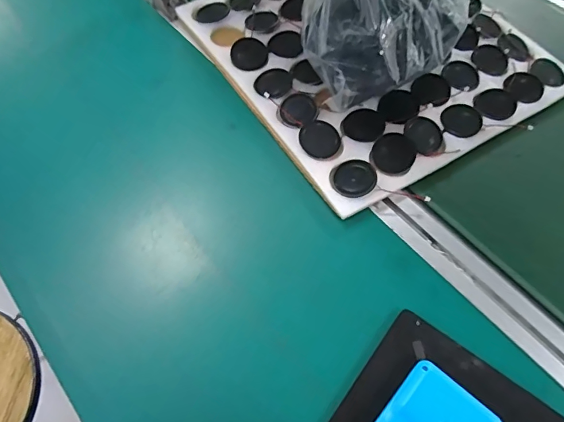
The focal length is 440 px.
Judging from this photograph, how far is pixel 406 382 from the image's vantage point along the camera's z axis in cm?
32.2

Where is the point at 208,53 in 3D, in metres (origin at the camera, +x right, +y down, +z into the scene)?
(-0.090, -0.192, 0.531)

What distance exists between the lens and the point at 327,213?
16.44 inches

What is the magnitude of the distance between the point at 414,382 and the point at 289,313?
0.125 meters

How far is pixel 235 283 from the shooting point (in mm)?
405

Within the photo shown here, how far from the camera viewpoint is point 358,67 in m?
0.435

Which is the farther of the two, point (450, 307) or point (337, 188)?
point (337, 188)

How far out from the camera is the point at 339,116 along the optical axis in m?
0.466

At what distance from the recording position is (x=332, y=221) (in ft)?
1.359

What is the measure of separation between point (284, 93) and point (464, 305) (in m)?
0.282

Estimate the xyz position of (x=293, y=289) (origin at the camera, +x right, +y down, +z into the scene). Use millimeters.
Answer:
(10, 73, 406)

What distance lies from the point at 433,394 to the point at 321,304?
0.123 meters

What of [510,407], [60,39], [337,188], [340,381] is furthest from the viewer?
[60,39]

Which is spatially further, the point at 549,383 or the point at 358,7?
the point at 358,7

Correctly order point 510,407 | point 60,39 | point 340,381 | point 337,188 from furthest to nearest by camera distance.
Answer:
point 60,39 > point 337,188 > point 340,381 > point 510,407

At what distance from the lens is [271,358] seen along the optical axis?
38.2cm

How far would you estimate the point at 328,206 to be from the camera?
0.420 m

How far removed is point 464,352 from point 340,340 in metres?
0.103

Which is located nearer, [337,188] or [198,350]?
[198,350]

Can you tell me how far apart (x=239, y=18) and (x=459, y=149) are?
1.029ft

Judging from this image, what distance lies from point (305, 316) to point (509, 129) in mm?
300

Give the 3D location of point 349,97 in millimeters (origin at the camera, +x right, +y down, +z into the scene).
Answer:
(68, -115, 442)

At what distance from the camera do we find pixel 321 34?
449 millimetres
